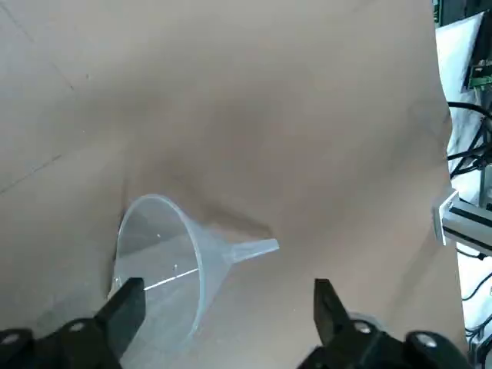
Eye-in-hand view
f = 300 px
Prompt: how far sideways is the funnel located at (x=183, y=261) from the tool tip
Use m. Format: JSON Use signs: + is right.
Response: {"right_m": -0.042}

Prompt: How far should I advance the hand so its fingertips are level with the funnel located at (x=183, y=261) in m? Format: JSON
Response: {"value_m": 0.070}

